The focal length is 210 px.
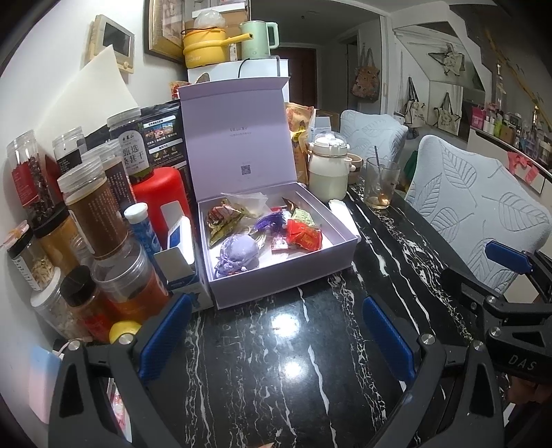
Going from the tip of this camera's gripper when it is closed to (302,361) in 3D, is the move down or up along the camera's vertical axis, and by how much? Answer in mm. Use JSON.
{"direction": "down", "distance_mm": 116}

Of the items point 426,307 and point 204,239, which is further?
point 204,239

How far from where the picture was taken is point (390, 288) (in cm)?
28.8

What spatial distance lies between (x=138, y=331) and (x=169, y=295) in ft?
0.78

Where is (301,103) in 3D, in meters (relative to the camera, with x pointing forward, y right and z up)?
(3.359, 0.488, 2.399)

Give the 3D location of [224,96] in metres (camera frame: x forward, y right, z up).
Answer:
(0.366, -0.106, 0.285)

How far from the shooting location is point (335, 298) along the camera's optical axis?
0.29 m

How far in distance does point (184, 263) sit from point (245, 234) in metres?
0.16

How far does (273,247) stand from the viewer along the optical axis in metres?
0.36

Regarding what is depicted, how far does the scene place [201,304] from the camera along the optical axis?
0.27 meters

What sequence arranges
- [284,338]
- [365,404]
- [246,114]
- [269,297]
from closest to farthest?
1. [365,404]
2. [284,338]
3. [269,297]
4. [246,114]

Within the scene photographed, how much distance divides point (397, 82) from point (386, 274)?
2069mm

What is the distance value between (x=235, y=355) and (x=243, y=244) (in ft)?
0.54

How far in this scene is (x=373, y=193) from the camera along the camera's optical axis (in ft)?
1.50

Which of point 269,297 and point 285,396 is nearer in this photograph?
point 285,396

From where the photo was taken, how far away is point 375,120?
0.72m

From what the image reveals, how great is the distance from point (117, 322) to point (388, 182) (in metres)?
0.57

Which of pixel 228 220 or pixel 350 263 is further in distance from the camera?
pixel 228 220

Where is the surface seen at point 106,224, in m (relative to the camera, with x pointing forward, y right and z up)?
(0.173, -0.179, 0.010)

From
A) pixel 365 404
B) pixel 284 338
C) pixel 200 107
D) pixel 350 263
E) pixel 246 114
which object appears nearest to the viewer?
pixel 365 404

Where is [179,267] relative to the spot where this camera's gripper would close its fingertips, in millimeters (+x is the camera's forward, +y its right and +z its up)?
(90, -108, -4)

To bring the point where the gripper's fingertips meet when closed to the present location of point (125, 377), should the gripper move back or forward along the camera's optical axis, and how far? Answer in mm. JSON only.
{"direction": "back", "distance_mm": 87}

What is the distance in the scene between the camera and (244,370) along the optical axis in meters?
0.21

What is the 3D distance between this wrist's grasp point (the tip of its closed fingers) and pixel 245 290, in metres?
0.15

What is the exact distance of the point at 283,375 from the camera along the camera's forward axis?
201 millimetres

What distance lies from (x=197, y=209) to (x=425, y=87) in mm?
2482

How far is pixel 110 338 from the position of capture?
0.586 feet
